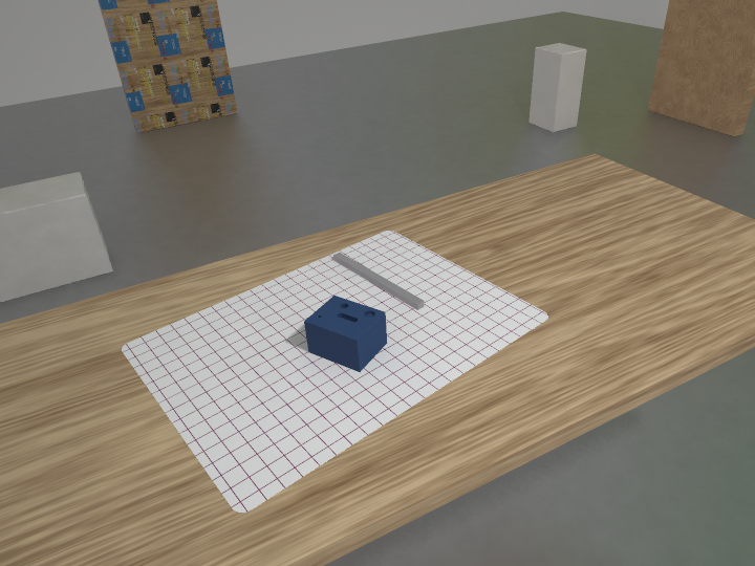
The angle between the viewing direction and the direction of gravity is 57°.
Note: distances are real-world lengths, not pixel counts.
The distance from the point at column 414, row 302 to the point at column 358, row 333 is 139mm.
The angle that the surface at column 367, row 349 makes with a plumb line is 0°.
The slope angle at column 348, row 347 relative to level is 90°.
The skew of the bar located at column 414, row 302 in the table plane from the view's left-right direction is 49°.
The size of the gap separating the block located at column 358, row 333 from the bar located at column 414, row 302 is 79mm.
